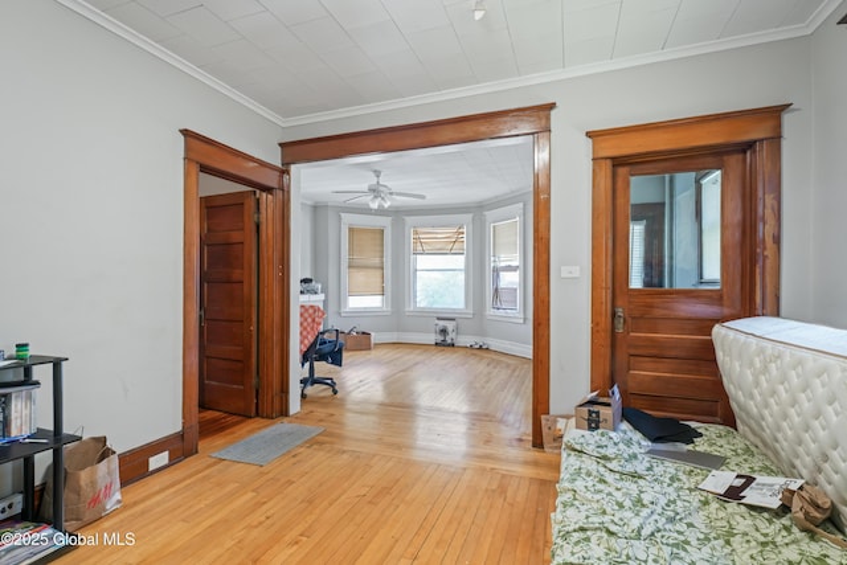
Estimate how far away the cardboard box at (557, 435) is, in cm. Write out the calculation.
Opposite edges: (554, 414), (554, 451)
Real span ≈ 26.5 cm
Span in the image = 451 - 414 = 37 px
Focal length ≈ 410 px
Depth = focal length × real span / span in the image = 410 × 26.5 / 37 = 293.6 cm
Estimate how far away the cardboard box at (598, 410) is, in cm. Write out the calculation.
Opposite edges: (574, 408), (622, 407)
Real span ≈ 27.5 cm
Span in the image = √((622 - 574)² + (408 - 407)²) = 48 px
Depth = focal length × real span / span in the image = 410 × 27.5 / 48 = 234.9 cm
